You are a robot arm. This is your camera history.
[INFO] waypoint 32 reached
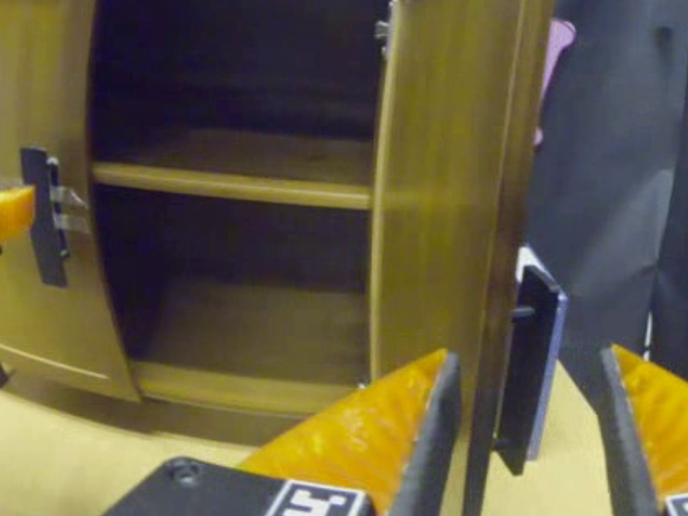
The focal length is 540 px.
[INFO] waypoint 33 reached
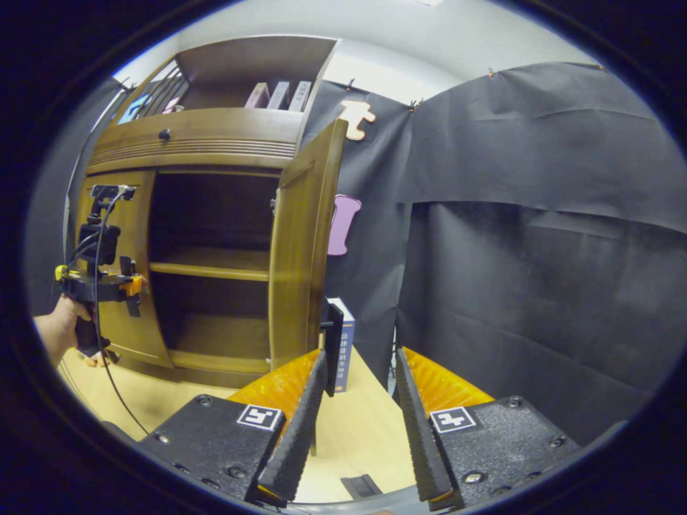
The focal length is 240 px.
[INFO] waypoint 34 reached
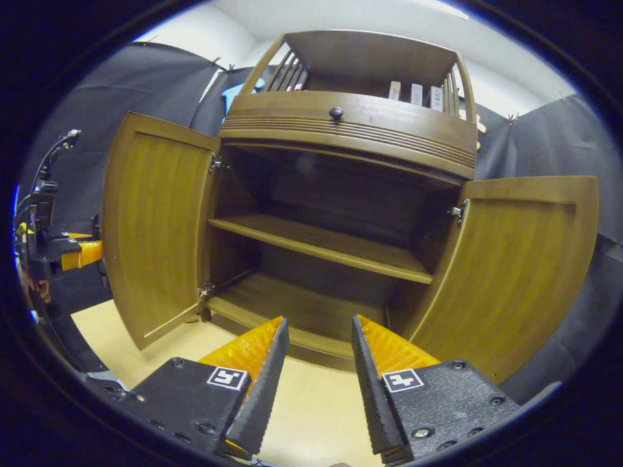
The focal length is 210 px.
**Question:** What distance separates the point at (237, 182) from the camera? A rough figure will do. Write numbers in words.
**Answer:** Fifty-three centimetres

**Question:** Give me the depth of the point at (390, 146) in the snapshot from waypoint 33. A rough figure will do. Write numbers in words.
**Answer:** One hundred eight centimetres

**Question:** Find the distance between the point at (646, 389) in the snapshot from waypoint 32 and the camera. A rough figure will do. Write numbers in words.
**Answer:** Eleven centimetres

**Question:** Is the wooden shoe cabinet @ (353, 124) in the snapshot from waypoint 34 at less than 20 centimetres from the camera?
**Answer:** No

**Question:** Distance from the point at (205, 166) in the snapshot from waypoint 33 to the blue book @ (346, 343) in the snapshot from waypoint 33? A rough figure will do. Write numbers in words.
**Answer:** Fifty-four centimetres

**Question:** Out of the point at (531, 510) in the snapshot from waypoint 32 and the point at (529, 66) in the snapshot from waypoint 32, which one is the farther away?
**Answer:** The point at (531, 510) in the snapshot from waypoint 32

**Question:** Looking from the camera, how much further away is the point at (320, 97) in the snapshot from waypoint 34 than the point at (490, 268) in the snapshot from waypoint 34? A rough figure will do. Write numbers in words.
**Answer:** Fourteen centimetres

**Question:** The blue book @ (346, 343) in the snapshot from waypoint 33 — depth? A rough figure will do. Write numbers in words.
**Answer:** Fifty-two centimetres

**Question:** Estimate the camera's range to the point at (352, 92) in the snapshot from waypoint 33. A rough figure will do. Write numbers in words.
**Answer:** One hundred one centimetres

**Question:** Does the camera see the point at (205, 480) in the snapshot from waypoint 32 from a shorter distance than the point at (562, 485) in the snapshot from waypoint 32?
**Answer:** Yes

